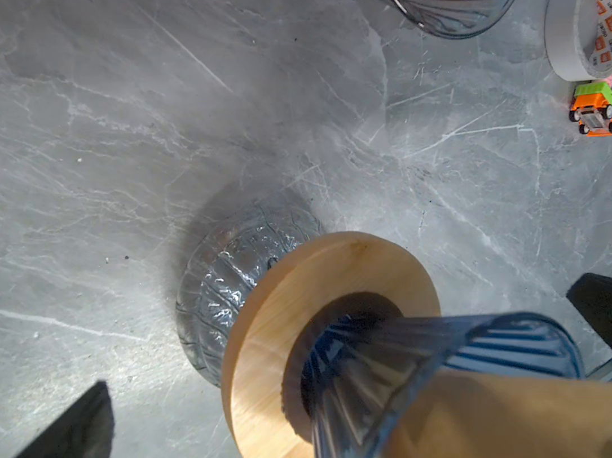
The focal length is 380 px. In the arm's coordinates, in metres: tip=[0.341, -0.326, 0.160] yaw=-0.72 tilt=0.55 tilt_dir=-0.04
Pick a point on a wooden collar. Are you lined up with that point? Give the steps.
Wooden collar: pixel (271, 327)
Spot straight below the gripper: (224, 327)
Gap right in the picture ≈ 0.014 m
Gap up in the picture ≈ 0.000 m
Picture right, in the arm's axes = (cos(yaw), sin(yaw)) = (cos(-0.72), sin(-0.72)) = (0.752, -0.659)
Picture up, in the arm's axes = (-sin(yaw), cos(yaw)) = (0.659, 0.752)
Move = gap right × picture right + gap up × picture up = 0.014 × (0.752, -0.659) + 0.000 × (0.659, 0.752) = (0.011, -0.009) m
Target = tip + move = (0.341, -0.326) + (0.011, -0.009) = (0.352, -0.335) m
Distance to move = √(0.011² + (-0.009)²) = 0.014 m
Lined up (within 0.02 m)? 0.014 < 0.02, so yes
